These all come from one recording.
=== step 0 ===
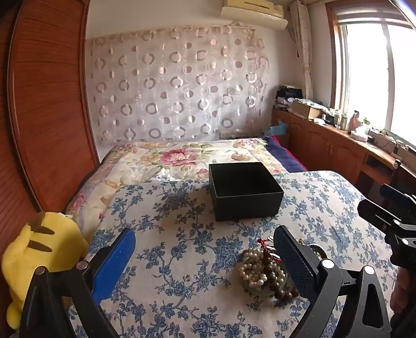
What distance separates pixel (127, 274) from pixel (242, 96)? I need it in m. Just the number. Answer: 2.226
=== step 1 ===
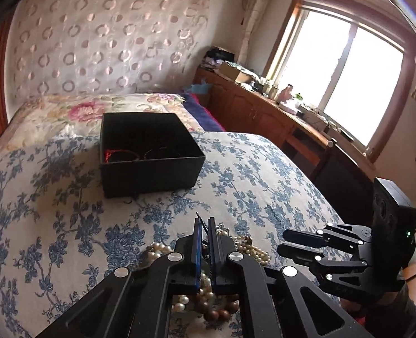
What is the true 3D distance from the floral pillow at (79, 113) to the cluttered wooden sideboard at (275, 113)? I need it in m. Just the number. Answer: 1.452
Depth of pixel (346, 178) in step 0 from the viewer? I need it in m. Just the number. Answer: 1.120
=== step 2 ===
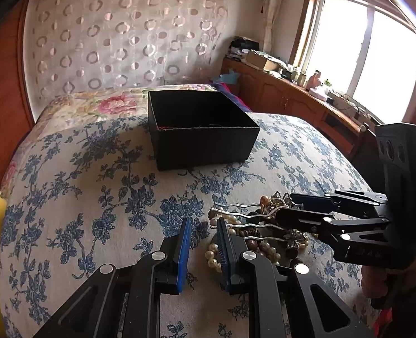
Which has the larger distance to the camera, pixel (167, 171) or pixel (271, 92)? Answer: pixel (271, 92)
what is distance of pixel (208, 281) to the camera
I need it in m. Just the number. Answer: 0.120
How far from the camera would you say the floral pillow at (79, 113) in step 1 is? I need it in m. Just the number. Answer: 0.798
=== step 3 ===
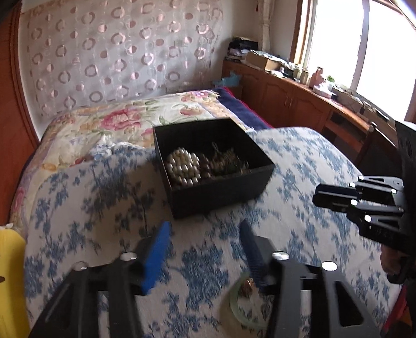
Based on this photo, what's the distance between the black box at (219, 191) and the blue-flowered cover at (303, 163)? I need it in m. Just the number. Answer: 0.219
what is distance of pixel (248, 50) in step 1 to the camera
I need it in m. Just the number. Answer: 1.767
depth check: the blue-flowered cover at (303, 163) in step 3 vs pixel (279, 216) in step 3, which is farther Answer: blue-flowered cover at (303, 163) in step 3
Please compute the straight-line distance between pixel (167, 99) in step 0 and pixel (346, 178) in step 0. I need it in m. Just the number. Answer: 2.074
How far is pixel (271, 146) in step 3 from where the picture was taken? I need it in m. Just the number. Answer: 0.333
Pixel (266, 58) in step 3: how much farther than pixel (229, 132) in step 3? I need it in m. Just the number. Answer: 1.107
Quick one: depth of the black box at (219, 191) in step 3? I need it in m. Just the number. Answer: 0.182
